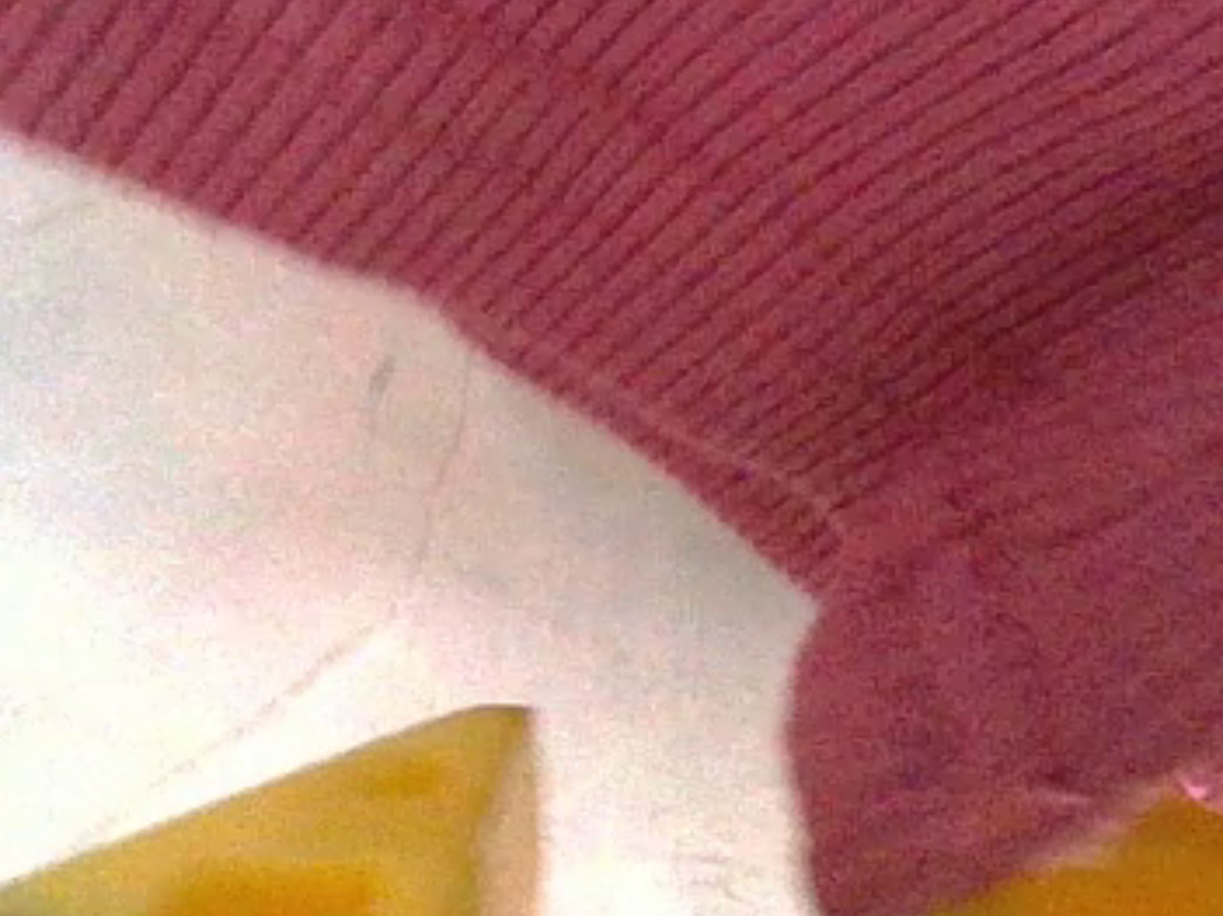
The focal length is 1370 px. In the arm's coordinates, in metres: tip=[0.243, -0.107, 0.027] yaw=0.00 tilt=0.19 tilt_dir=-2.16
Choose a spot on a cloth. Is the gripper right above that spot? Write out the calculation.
Cloth: at (949, 747)
Spot straight below the gripper: (711, 634)
Offset right in the image ≈ 0.016 m
Offset up in the image ≈ 0.013 m, ignoring height (the point only appears below the landing spot because of the viewpoint)
Image right, in the arm's axes = (cos(yaw), sin(yaw)) = (cos(0.00), sin(0.00)) = (1.000, 0.000)
Image up, in the arm's axes = (-sin(yaw), cos(yaw)) = (0.000, 1.000)
Move = offset right × image right + offset up × image up = 0.016 × (1.000, 0.000) + 0.013 × (0.000, 1.000) = (0.016, 0.013) m
New position = tip + move = (0.243, -0.107) + (0.016, 0.013) = (0.259, -0.094) m
Length of the move = √(0.016² + 0.013²) = 0.021 m
Lined up (within 0.02 m)? 0.021 ≥ 0.02, so no
